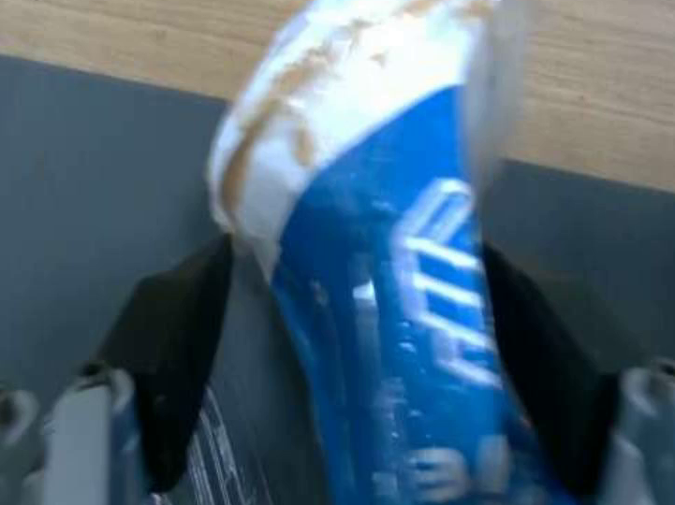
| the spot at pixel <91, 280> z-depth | 6.7 in |
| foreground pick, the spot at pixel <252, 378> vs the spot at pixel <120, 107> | the spot at pixel <252, 378> |
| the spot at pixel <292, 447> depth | 5.8 in |
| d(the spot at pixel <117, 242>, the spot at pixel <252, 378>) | 2.9 in |
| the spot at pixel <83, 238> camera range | 6.9 in |
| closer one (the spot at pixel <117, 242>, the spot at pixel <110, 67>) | the spot at pixel <117, 242> |
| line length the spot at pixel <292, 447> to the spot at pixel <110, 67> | 6.4 in |
